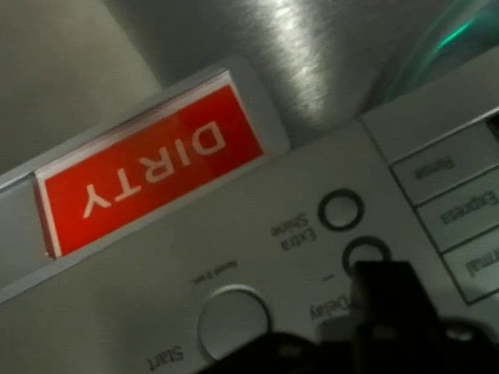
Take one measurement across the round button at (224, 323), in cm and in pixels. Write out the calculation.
True span ≈ 2.0 cm
Endpoints: (199, 337), (262, 302)
Span in pixels = √((262 − 199)² + (337 − 302)²) = 72 px
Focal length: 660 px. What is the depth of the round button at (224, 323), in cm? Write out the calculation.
Distance = focal length × true span ÷ span in pixels = 660 × 2.0 ÷ 72 = 18.3 cm
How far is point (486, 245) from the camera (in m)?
0.174
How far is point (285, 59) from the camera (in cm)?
23.6
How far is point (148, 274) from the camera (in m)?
0.198
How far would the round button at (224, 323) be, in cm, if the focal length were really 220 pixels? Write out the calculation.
Distance = focal length × true span ÷ span in pixels = 220 × 2.0 ÷ 72 = 6.1 cm
